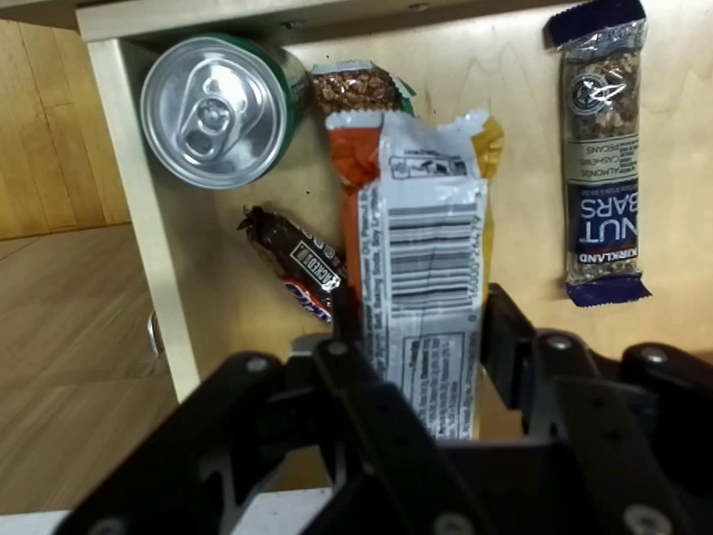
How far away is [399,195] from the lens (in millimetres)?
141

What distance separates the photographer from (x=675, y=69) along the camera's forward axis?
0.293 meters

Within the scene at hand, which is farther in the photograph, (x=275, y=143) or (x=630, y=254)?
(x=630, y=254)

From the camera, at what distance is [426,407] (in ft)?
0.533

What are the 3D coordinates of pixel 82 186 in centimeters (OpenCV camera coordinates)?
(-52.7, -15.5, 100.5)

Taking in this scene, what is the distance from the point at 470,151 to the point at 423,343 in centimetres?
5.5

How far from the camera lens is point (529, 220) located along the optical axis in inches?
12.56

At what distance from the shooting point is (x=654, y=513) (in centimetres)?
7.3

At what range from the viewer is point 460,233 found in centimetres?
14.7

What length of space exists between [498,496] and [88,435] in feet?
1.060

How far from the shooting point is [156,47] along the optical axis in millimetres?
216

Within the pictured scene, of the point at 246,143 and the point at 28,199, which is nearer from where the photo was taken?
the point at 246,143

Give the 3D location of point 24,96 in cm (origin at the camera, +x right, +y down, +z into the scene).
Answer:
(-60.7, -31.4, 94.9)

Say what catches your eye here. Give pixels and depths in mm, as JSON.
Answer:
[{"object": "nut bar", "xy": [604, 163], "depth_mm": 290}, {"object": "wrapped snack bar", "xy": [431, 223], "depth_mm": 145}, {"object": "open wooden drawer", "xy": [147, 223], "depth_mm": 223}, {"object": "green can", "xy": [214, 111], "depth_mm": 194}, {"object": "dark brown candy wrapper", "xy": [302, 264], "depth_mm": 295}, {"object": "granola bar", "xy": [354, 87], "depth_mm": 274}]

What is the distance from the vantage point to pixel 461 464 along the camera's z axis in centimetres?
9.2

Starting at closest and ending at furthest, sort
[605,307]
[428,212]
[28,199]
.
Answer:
[428,212] → [605,307] → [28,199]

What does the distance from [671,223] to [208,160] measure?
264mm

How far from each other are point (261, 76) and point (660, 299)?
10.77 inches
